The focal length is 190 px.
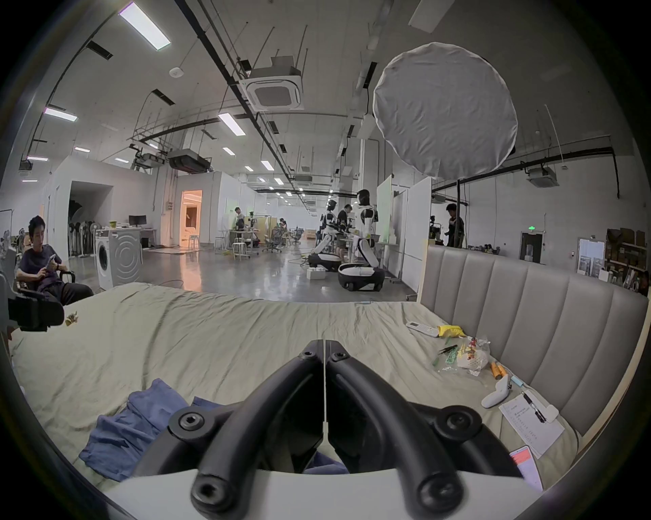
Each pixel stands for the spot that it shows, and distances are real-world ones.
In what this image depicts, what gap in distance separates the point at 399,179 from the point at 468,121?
6034 millimetres

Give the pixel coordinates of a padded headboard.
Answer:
(528, 312)

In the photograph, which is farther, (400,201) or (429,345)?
(400,201)

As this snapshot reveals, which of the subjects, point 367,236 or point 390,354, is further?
point 367,236

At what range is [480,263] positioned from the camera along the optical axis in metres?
0.59

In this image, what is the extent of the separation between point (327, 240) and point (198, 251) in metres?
4.58

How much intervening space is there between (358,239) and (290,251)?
399.6 cm

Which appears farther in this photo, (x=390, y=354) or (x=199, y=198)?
(x=199, y=198)

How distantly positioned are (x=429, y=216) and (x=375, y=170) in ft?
13.22

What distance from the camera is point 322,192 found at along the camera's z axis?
6.90 meters

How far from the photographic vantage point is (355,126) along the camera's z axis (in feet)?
17.71

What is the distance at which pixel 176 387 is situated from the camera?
303 millimetres

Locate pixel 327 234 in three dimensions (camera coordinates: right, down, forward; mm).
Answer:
(24, -542, 4034)

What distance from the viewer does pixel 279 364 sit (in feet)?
1.61

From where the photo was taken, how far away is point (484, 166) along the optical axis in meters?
0.75

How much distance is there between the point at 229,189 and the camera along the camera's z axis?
6321 millimetres

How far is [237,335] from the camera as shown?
60.6 cm

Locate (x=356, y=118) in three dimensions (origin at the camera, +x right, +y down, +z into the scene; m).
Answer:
(0.965, -4.483, 4.950)
